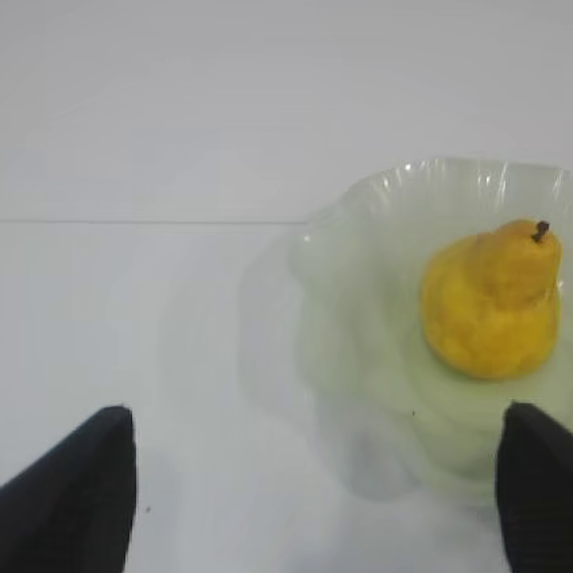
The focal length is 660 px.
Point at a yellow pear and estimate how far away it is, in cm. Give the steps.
Pixel: (494, 301)
Endpoints: (491, 232), (491, 380)
Size in pixels = 380 - 232 = 148 px
True size: about 7.3 cm
Depth = focal length * true size / size in pixels = 660 * 7.3 / 148 = 32.6 cm
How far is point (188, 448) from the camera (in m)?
0.303
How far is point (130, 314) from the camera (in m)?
0.356
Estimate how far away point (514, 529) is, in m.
0.111
